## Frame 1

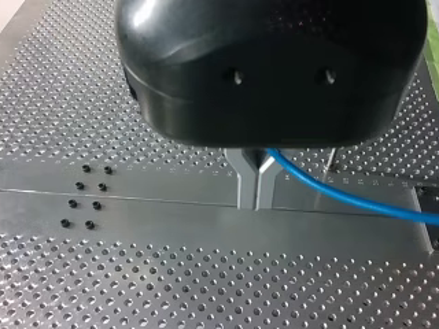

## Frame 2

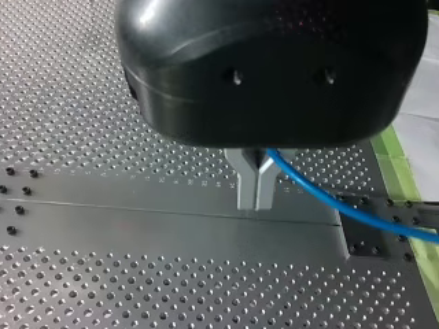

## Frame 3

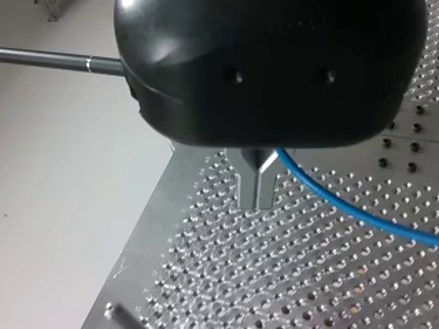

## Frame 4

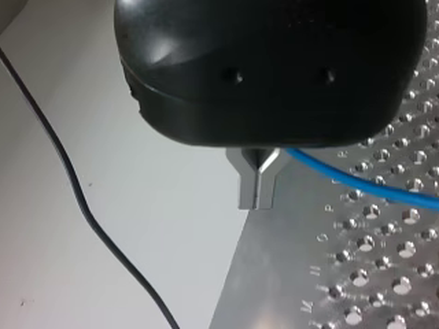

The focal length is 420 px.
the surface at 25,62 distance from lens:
2148 mm.
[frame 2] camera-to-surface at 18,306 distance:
439 mm.
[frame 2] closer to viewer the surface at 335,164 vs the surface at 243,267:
The surface at 243,267.
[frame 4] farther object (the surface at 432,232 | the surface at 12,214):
The surface at 12,214.
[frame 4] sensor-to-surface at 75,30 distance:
2178 mm.
